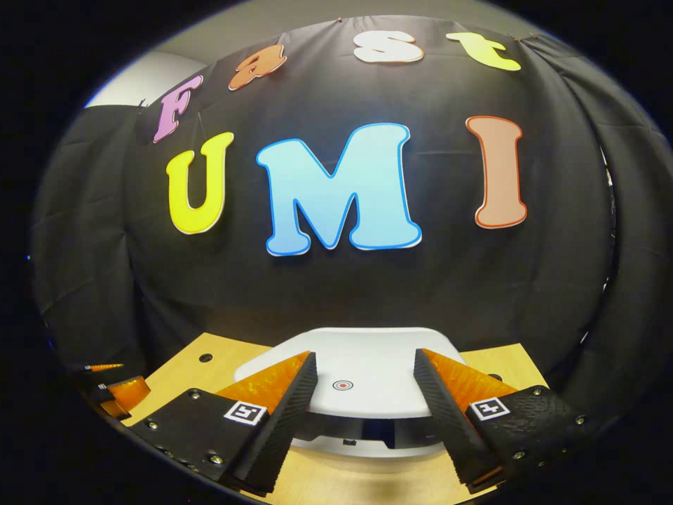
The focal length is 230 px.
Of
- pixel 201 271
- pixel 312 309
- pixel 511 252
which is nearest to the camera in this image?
pixel 511 252

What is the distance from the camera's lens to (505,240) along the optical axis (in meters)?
0.389

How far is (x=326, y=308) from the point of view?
519 mm

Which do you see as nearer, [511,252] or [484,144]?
[484,144]

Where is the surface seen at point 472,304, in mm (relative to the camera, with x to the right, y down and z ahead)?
(316, 140, 445)

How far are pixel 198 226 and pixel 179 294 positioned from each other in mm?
332

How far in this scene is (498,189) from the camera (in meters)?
0.362

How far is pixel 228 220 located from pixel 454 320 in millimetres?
626

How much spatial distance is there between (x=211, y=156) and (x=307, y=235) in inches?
14.94

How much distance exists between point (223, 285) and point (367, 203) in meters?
0.466

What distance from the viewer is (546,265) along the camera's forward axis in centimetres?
36.6

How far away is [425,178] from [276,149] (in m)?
0.327

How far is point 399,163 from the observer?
1.282ft

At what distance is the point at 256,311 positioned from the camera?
1.894 ft

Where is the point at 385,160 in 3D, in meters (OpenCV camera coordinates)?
(0.090, -0.202, 0.394)

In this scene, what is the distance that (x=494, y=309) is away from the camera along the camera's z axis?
0.435 meters

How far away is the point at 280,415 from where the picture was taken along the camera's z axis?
6.7 centimetres

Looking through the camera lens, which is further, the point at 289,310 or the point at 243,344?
the point at 243,344

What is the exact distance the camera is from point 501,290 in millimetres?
419

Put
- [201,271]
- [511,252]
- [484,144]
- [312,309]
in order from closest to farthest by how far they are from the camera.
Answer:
1. [484,144]
2. [511,252]
3. [312,309]
4. [201,271]

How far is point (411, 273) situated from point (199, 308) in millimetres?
678

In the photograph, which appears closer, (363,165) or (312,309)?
(363,165)

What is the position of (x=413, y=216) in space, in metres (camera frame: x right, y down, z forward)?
(0.152, -0.082, 0.419)
